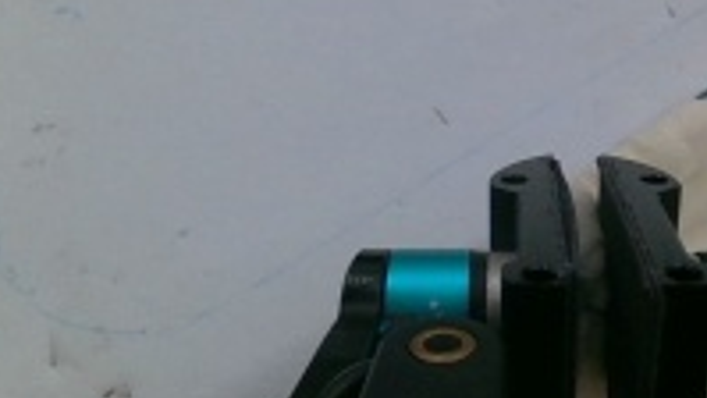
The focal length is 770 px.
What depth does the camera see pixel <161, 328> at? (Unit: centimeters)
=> Pixel <161, 328> sits about 15.7 centimeters away.
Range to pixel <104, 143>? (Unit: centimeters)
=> Close to 18.2 centimeters.
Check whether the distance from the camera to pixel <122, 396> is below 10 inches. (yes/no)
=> yes
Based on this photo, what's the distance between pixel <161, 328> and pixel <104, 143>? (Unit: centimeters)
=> 4.8 centimeters
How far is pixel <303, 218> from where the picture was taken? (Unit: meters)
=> Maybe 0.165 meters.
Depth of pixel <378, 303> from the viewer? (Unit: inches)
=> 3.4 inches, roughly.
